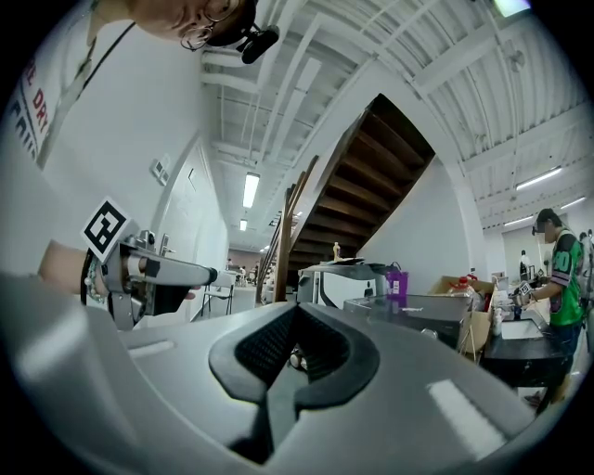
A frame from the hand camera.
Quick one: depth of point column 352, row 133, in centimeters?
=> Around 110.4 cm.
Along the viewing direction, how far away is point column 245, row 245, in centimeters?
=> Looks like 378.4 cm.
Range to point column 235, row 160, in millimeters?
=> Estimated at 1753 mm.
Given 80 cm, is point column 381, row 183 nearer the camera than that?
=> No
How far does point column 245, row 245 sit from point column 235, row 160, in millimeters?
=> Around 2529 mm, point to point.
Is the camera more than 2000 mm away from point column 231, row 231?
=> Yes
